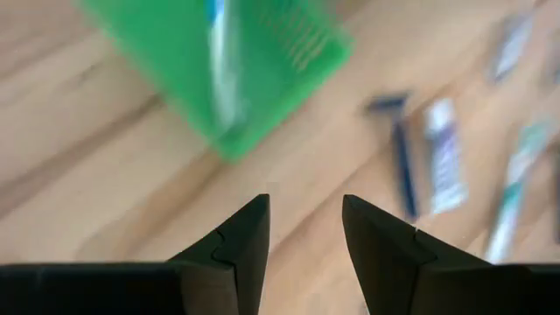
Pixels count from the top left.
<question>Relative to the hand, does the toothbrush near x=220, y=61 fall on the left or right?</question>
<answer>left</answer>
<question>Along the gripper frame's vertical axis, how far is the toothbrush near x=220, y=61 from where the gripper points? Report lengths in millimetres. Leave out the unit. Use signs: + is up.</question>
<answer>52</answer>
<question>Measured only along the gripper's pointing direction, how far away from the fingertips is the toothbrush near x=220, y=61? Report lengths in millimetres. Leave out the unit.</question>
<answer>134</answer>
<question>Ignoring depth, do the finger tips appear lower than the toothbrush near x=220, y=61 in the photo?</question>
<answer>yes</answer>
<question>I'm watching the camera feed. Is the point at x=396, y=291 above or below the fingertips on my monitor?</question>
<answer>below</answer>
